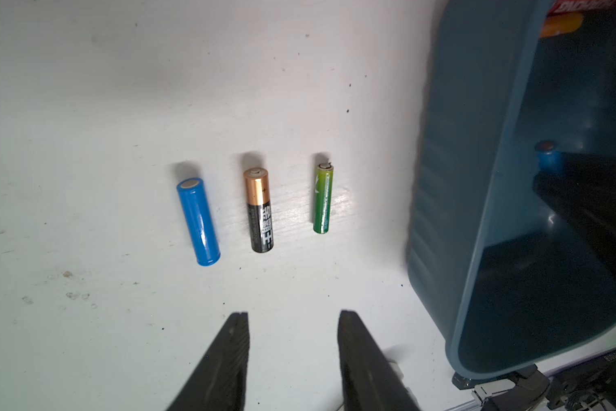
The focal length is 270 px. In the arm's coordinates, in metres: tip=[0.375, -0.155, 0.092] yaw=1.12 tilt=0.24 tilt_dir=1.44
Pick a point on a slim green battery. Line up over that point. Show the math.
Slim green battery: at (322, 200)
Where the gripper would land: (270, 217)
Gap right in the image ~ 0.033 m
Gap up in the image ~ 0.004 m
Image right, in the arm's axes = (cos(yaw), sin(yaw)) = (cos(1.12), sin(1.12)) = (0.436, 0.900)
Image up, in the arm's axes = (-sin(yaw), cos(yaw)) = (-0.900, 0.436)
Move = gap right * image right + gap up * image up = 0.033 * (0.436, 0.900) + 0.004 * (-0.900, 0.436) = (0.011, 0.031) m
Target = tip + move = (0.375, -0.155) + (0.011, 0.031) = (0.386, -0.124) m
Length of the move = sqrt(0.011**2 + 0.031**2) = 0.033 m
Lined up already (within 0.02 m)? 0.033 >= 0.02, so no
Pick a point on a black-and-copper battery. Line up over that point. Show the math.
Black-and-copper battery: at (260, 210)
Where the gripper would land: (270, 217)
Gap right in the image ~ -0.006 m
Gap up in the image ~ 0.005 m
Image right, in the arm's axes = (cos(yaw), sin(yaw)) = (cos(1.12), sin(1.12)) = (0.436, 0.900)
Image up, in the arm's axes = (-sin(yaw), cos(yaw)) = (-0.900, 0.436)
Move = gap right * image right + gap up * image up = -0.006 * (0.436, 0.900) + 0.005 * (-0.900, 0.436) = (-0.007, -0.003) m
Target = tip + move = (0.375, -0.155) + (-0.007, -0.003) = (0.368, -0.158) m
Length of the move = sqrt((-0.007)**2 + (-0.003)**2) = 0.008 m
Lined up already (within 0.02 m)? 0.008 < 0.02, so yes
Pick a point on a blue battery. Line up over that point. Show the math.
Blue battery: at (198, 220)
Where the gripper would land: (270, 217)
Gap right in the image ~ -0.039 m
Gap up in the image ~ 0.003 m
Image right, in the arm's axes = (cos(yaw), sin(yaw)) = (cos(1.12), sin(1.12)) = (0.436, 0.900)
Image up, in the arm's axes = (-sin(yaw), cos(yaw)) = (-0.900, 0.436)
Move = gap right * image right + gap up * image up = -0.039 * (0.436, 0.900) + 0.003 * (-0.900, 0.436) = (-0.020, -0.034) m
Target = tip + move = (0.375, -0.155) + (-0.020, -0.034) = (0.355, -0.189) m
Length of the move = sqrt((-0.020)**2 + (-0.034)**2) = 0.039 m
Lined up already (within 0.02 m)? 0.039 >= 0.02, so no
